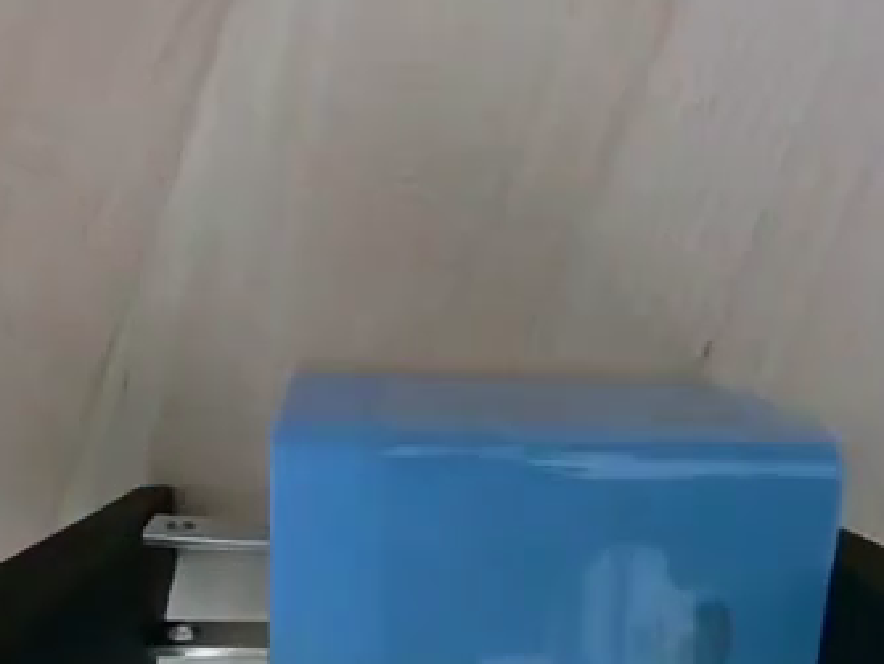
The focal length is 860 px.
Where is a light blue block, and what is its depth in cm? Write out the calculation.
Location: (554, 604)
Endpoints: (267, 600), (823, 612)
Span in the image = √((823 − 267)² + (612 − 600)²) = 556 px
Physical span ≈ 4.9 cm
Depth = focal length × physical span ÷ span in the image = 860 × 4.9 ÷ 556 = 7.6 cm
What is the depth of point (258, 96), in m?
0.08
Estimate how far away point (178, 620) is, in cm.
9.5
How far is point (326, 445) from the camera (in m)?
0.07
